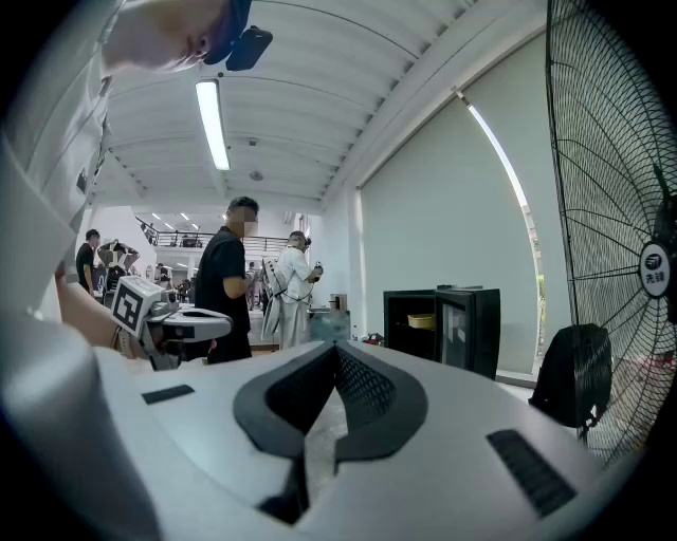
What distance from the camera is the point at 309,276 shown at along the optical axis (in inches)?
63.94

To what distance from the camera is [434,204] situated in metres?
1.123

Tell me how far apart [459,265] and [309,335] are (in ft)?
5.168

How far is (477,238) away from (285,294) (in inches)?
66.77

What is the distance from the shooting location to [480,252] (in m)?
0.807

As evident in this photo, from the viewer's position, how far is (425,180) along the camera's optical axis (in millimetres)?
1175

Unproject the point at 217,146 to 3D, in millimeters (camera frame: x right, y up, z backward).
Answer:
(-1260, 1256, -1188)

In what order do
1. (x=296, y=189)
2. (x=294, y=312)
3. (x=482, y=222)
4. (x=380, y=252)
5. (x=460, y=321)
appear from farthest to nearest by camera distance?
1. (x=296, y=189)
2. (x=380, y=252)
3. (x=294, y=312)
4. (x=482, y=222)
5. (x=460, y=321)

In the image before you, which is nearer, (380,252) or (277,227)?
(380,252)

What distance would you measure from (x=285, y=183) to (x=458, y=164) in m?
2.533

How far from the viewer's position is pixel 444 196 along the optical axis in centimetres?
102.6

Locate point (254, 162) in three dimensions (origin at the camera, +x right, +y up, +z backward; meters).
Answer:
(-1.212, 1.515, -1.923)

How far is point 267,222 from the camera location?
7054 mm

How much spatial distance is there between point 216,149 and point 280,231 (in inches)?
245.58

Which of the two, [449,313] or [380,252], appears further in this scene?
[380,252]

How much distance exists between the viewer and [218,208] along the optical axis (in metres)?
2.498

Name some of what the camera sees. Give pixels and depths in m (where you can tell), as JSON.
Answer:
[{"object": "big round wire-caged fan", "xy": [619, 212]}, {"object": "small black fridge", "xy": [439, 331], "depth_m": 0.456}]

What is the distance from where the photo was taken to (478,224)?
31.91 inches
